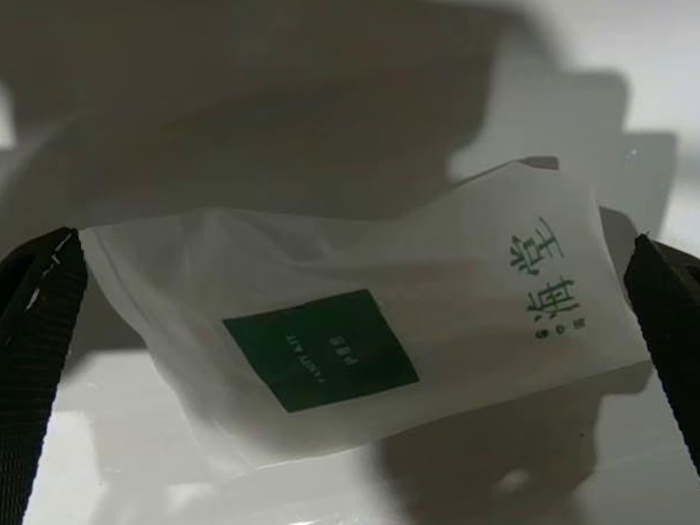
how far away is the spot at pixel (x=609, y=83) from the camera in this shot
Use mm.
Around 137 mm
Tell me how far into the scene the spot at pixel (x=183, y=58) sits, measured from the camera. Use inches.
Around 5.0 in
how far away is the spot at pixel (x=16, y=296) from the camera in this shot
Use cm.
Around 9.5 cm
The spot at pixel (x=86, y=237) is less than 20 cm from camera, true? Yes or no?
Yes
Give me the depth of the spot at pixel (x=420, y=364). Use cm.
Around 13.5 cm
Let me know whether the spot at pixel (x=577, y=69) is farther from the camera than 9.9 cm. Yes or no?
Yes
